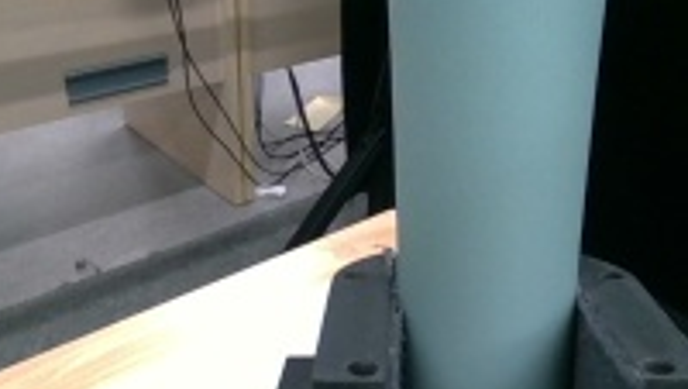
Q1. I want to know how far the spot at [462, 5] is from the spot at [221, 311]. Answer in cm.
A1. 50.6

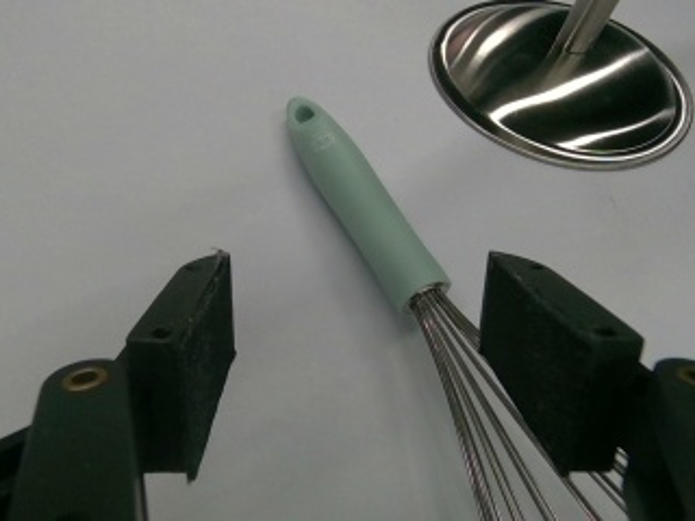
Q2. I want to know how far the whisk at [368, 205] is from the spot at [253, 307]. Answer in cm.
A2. 6.2

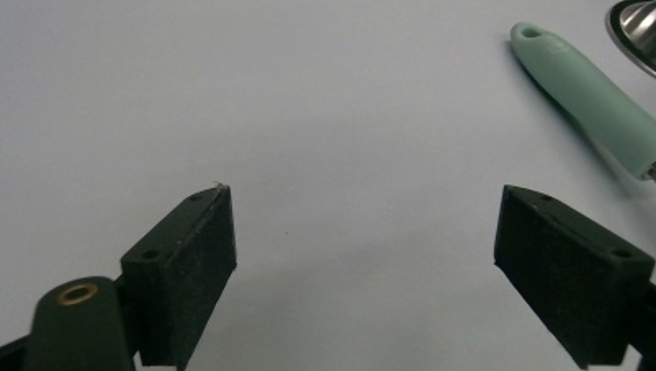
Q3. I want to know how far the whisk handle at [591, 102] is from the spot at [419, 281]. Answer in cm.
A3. 13.4

